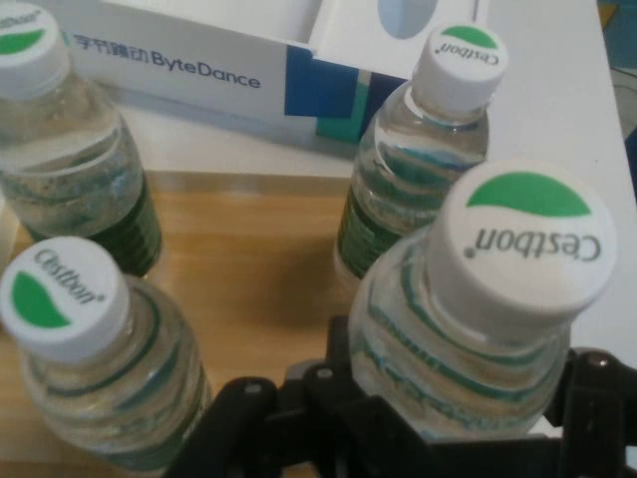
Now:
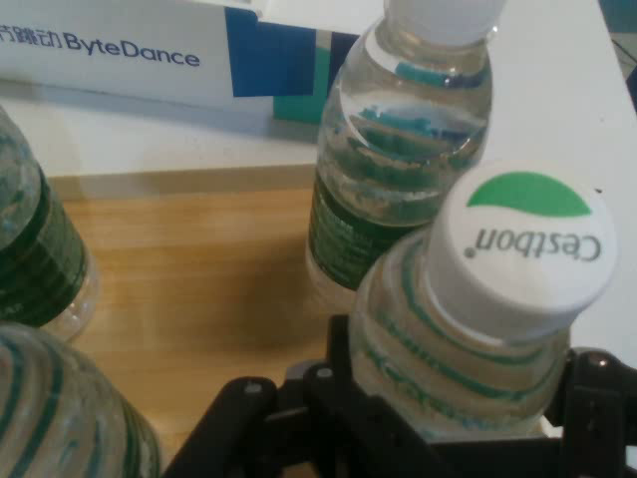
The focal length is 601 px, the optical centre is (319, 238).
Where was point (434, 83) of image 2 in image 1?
[445, 131]
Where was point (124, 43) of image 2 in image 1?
[200, 64]
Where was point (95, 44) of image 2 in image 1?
[176, 62]
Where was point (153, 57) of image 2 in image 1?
[222, 77]
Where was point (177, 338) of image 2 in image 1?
[225, 309]
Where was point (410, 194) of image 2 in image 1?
[422, 212]
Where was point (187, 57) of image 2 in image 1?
[251, 80]
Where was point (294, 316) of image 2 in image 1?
[320, 301]
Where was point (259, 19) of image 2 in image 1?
[314, 57]
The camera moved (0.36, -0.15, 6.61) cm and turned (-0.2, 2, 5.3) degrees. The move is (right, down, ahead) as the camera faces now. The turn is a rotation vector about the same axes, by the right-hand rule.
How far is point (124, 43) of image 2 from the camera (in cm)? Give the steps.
In image 1: (200, 64)
Lens distortion: small
With the camera's turn undone = (200, 64) rotated by (0.2, -2, -5.3) degrees = (162, 73)
Shift in x = 162 - 124 = 38 px
Pixels from centre = 162 - 319 = -157 px
Depth = (focal length × move right - pixels from centre × move ahead) / shift = (601 × 0.36 - (-157) × 6.61) / 38 = (216.36 - (-1037.77)) / 38 = 1254.13 / 38 = 33.0 cm
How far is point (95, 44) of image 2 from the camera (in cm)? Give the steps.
In image 1: (176, 62)
Lens distortion: small
With the camera's turn undone = (176, 62) rotated by (0.2, -2, -5.3) degrees = (138, 73)
Shift in x = 138 - 95 = 43 px
Pixels from centre = 138 - 319 = -181 px
Depth = (focal length × move right - pixels from centre × move ahead) / shift = (601 × 0.36 - (-181) × 6.61) / 43 = (216.36 - (-1196.41)) / 43 = 1412.77 / 43 = 32.9 cm
